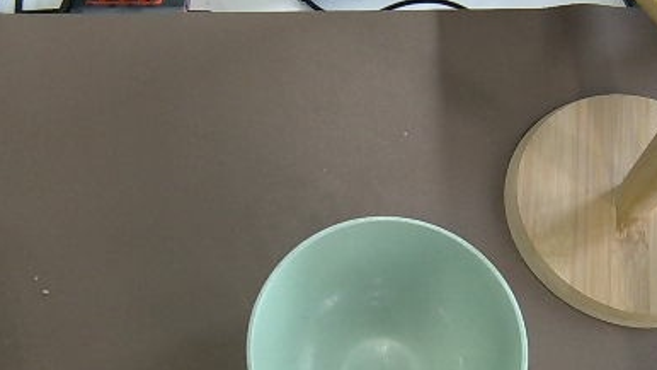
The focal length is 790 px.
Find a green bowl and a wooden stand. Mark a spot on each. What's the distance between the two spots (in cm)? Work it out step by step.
Green bowl: pixel (387, 353), depth ≈ 41.9 cm
Wooden stand: pixel (628, 198), depth ≈ 44.4 cm
Difference across the image ≈ 16.0 cm
Depth difference = 44.4 - 41.9 = 2.5 cm
Distance = √(difference across the image² + depth difference²) = √(16.0² + 2.5²) = 16.2 cm
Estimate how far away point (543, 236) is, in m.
0.453
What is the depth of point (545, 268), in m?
0.448
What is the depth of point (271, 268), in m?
0.448
